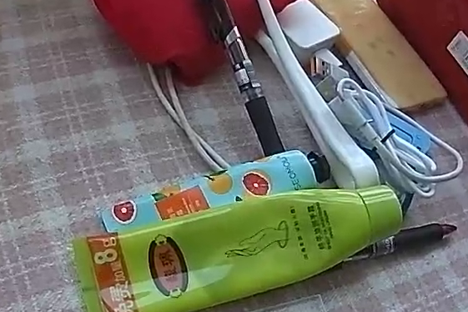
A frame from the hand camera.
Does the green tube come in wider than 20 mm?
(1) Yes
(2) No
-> (1) Yes
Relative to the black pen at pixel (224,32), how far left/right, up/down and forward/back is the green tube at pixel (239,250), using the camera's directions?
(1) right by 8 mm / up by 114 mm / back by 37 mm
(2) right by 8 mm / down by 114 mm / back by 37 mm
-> (2) right by 8 mm / down by 114 mm / back by 37 mm
